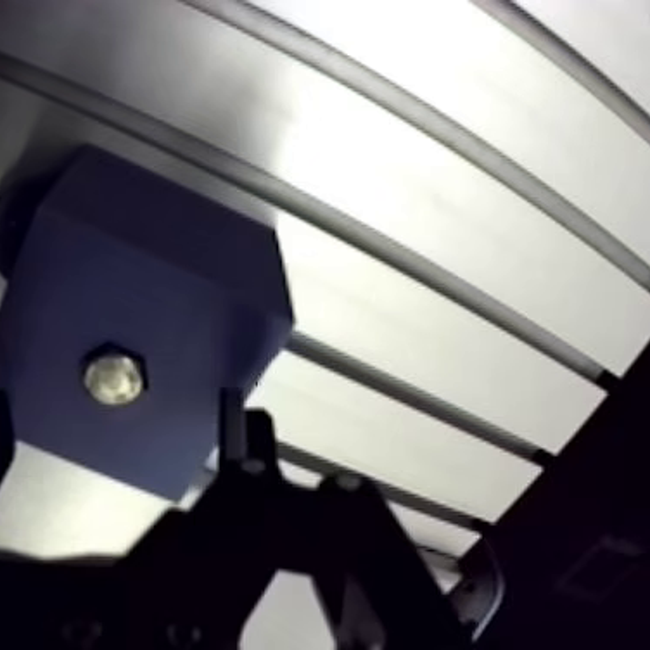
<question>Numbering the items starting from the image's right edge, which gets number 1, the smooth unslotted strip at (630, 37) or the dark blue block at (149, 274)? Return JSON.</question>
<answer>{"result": "the smooth unslotted strip"}</answer>
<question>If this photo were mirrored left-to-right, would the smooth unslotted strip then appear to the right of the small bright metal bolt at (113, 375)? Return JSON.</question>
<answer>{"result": "no"}</answer>
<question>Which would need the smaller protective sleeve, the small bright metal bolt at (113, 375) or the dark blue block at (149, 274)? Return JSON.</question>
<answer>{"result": "the small bright metal bolt"}</answer>
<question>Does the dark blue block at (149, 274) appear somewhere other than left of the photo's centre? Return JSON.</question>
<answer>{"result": "no"}</answer>
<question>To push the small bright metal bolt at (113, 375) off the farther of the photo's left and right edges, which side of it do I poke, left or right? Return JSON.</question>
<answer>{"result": "left"}</answer>
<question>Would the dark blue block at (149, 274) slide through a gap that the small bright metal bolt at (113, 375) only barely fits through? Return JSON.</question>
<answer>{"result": "no"}</answer>
